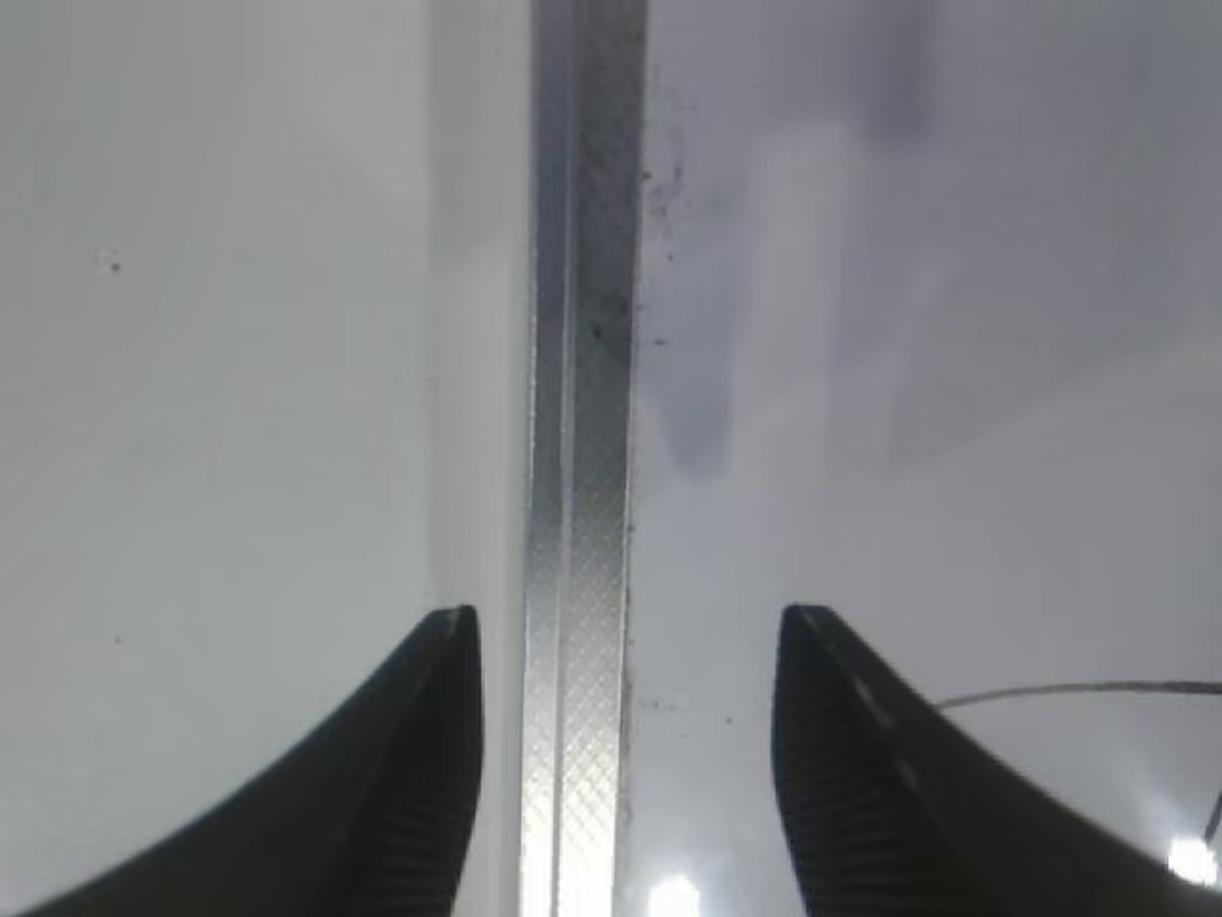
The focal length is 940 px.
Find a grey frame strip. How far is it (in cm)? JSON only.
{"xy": [587, 39], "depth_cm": 14.2}
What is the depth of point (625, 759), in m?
0.16
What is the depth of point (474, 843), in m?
0.17
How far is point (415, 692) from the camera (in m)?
0.09
